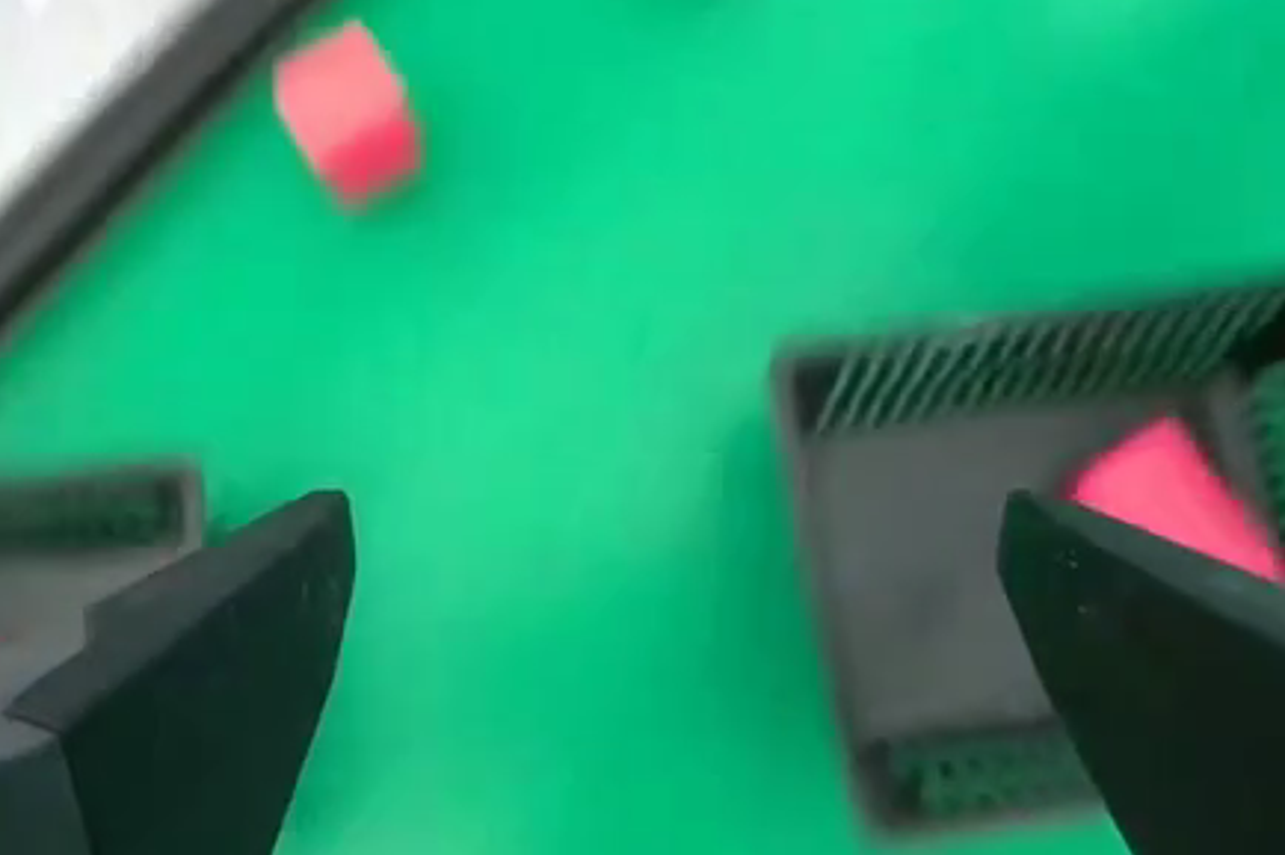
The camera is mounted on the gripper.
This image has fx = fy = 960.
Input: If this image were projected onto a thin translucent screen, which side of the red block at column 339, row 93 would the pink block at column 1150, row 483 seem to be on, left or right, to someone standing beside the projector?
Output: right
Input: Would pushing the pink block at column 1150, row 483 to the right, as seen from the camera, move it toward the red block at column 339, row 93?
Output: no
